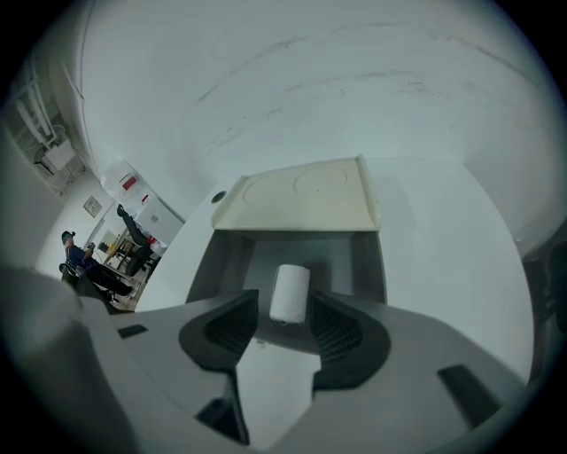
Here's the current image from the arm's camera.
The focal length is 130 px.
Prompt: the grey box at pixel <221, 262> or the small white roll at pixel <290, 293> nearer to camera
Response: small white roll

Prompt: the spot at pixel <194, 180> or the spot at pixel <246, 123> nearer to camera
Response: spot at pixel <246, 123>

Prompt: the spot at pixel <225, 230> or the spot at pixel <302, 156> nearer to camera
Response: spot at pixel <225, 230>

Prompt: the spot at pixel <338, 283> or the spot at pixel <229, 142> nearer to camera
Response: spot at pixel <338, 283>

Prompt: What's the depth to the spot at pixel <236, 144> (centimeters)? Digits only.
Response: 38.1

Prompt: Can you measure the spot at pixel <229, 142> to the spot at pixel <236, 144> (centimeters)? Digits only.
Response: 2.7

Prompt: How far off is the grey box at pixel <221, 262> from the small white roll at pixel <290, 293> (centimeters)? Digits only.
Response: 14.4

